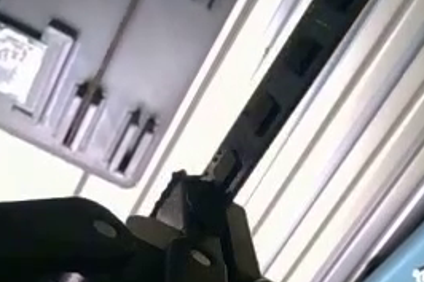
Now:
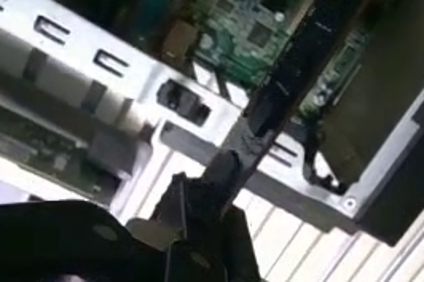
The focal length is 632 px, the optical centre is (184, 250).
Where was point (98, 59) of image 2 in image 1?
out of view
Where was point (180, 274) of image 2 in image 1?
on the gripper
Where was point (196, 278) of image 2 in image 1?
on the gripper
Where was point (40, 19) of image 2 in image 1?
out of view
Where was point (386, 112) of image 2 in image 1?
out of view
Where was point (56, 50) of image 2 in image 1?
out of view
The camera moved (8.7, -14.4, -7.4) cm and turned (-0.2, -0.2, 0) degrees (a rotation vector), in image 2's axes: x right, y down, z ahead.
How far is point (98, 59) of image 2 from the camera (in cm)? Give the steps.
Same point in image 1: out of view, so can't triangulate
Depth ≈ 21.3 cm
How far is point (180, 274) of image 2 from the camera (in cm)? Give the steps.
Same point in image 1: it moves with the camera, so can't triangulate
Depth ≈ 11.0 cm
